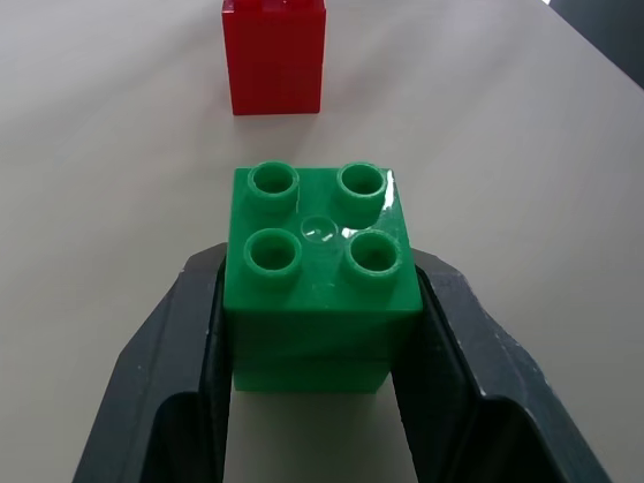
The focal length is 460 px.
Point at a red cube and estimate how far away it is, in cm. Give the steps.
Location: (273, 12)
Edge pixels: (225, 37), (324, 34)
Size in the image = sqrt((324 - 225)^2 + (37 - 34)^2) = 99 px
True size ≈ 3.2 cm
Depth = focal length * true size / size in the image = 460 * 3.2 / 99 = 14.9 cm
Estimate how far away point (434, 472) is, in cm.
6.7
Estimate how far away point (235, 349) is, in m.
0.078
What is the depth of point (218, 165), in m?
0.149
